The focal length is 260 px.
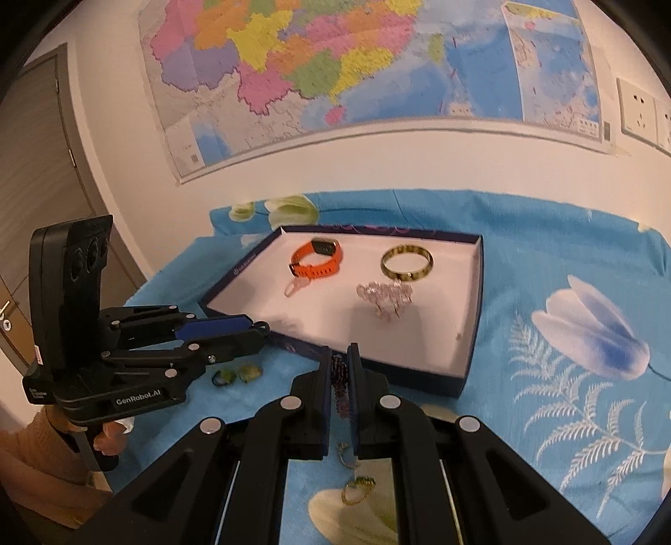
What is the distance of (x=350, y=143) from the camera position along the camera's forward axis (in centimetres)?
35.5

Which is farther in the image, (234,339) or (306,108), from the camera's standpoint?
(306,108)

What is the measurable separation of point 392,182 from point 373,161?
0.044 metres

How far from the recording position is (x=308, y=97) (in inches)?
12.64

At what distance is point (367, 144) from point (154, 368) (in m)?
0.384

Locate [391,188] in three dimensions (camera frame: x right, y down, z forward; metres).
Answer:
(0.087, -0.161, 0.378)

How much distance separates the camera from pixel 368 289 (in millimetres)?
269

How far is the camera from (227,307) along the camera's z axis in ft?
0.991

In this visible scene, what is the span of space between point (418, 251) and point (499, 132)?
0.690 ft

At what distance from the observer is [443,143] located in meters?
0.296

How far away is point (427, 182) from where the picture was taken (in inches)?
13.60

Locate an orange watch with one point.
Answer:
(317, 262)

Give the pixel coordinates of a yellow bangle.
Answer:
(407, 262)

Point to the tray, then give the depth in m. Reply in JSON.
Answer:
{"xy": [472, 336], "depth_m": 0.178}

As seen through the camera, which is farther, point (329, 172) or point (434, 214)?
point (329, 172)

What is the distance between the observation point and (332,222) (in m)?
0.435

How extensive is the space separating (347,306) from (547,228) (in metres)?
0.307

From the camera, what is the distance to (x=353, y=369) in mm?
96

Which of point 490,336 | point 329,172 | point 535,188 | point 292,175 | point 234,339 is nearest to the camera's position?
point 234,339

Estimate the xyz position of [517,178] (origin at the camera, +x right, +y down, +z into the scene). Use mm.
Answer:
(256, -158, 273)
